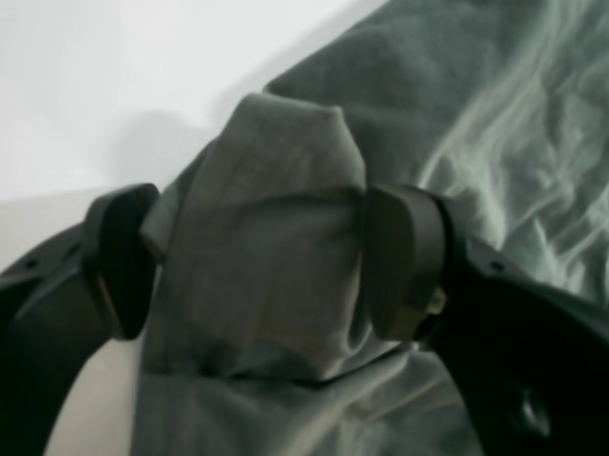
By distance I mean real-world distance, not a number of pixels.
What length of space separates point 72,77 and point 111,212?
0.045 m

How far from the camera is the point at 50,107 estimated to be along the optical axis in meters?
0.092

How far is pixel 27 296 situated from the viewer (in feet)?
0.197

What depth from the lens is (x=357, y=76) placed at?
0.106 metres

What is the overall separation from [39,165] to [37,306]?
0.053m

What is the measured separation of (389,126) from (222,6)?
58 mm

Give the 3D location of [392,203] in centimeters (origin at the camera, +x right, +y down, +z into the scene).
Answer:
(2.0, -0.6, 8.6)

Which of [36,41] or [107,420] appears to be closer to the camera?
[36,41]

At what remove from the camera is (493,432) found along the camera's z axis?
0.240 ft

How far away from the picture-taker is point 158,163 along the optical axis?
0.106m

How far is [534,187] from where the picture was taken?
14.3 cm

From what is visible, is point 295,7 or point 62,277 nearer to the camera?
point 62,277

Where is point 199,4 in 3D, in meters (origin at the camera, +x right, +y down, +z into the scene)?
(-0.029, -0.062, 0.098)

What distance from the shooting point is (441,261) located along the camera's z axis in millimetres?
78

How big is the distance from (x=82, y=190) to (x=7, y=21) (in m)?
0.045

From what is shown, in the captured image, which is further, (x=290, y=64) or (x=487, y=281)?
(x=290, y=64)

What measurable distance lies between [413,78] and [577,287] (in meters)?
0.119

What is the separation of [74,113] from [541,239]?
16.7cm

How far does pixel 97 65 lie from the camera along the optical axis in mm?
93

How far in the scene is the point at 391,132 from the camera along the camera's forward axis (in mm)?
107

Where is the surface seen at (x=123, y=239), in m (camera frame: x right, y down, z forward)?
(-0.042, 0.003, 0.080)
